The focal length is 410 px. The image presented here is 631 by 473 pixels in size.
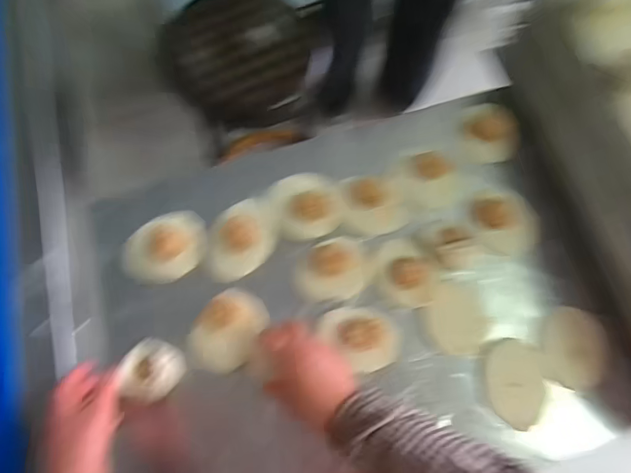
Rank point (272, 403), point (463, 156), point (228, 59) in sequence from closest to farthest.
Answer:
point (272, 403) → point (463, 156) → point (228, 59)

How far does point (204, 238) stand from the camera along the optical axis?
1.856ft

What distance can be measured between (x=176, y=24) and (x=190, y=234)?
564 millimetres

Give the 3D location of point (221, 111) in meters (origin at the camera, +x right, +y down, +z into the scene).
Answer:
(-0.194, -0.260, 0.857)

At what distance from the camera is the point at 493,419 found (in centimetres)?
47.9

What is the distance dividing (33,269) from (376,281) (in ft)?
1.396

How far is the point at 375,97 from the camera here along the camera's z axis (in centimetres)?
146.8

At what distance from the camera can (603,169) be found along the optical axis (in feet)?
1.647

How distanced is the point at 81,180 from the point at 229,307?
0.325 m

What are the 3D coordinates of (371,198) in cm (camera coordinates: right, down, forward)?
(7.5, -5.0, 55.3)

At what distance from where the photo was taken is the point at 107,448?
37.5 cm

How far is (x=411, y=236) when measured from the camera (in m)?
0.540

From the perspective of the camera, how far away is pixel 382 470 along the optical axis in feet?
1.137

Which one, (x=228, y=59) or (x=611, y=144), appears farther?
(x=228, y=59)

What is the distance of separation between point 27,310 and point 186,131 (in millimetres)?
570

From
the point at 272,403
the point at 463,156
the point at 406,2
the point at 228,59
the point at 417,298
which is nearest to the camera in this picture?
the point at 272,403

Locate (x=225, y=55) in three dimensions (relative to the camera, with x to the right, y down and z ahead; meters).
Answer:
(-0.187, -0.375, 0.856)

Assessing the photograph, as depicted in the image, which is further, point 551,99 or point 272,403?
point 551,99

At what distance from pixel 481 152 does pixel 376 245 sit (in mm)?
217

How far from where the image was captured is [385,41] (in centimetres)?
133.7

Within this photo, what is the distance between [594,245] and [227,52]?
2.448ft

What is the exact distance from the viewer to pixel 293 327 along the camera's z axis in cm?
47.8

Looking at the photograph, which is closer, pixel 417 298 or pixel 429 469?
pixel 429 469
